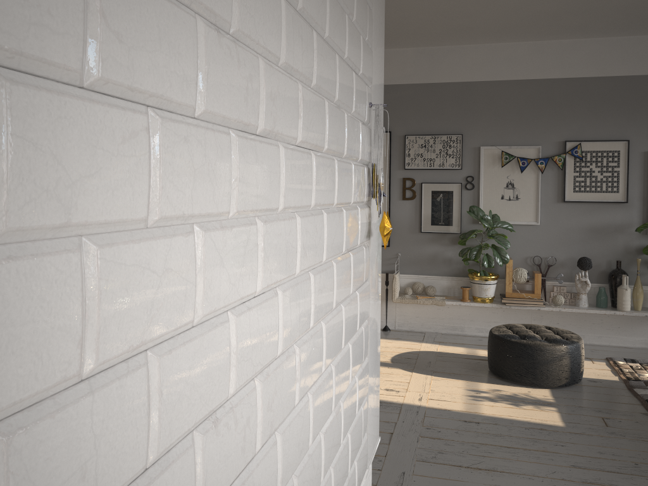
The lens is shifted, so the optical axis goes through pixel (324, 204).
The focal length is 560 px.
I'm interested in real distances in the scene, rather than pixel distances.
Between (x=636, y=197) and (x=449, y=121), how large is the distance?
1940mm

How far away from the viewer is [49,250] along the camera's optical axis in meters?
0.42

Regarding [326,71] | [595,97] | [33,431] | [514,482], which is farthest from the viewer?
[595,97]

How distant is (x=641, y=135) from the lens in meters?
5.38

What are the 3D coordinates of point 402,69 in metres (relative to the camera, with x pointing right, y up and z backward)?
(0.84, 1.43, -5.95)

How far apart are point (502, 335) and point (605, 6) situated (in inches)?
110

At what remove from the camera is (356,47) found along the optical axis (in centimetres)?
148

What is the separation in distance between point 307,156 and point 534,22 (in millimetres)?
4629

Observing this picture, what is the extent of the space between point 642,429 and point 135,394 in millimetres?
3900

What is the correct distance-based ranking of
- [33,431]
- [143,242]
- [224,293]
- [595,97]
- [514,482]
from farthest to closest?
1. [595,97]
2. [514,482]
3. [224,293]
4. [143,242]
5. [33,431]

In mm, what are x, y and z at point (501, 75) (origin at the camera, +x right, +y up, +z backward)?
(1807, 1314, -5699)

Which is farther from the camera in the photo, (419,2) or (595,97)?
(595,97)

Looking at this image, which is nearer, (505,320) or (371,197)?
(371,197)

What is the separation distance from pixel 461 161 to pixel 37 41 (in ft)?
18.5

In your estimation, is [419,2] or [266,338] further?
[419,2]

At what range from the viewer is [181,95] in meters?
0.60

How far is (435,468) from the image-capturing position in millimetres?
2988

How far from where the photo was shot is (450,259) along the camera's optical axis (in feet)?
19.2

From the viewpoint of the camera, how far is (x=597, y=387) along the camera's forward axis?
4.27 metres

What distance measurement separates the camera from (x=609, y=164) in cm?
544

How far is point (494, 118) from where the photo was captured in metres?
5.72

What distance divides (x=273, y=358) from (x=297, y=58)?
51 cm

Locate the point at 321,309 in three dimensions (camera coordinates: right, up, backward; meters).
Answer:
(0.00, -0.22, -1.18)
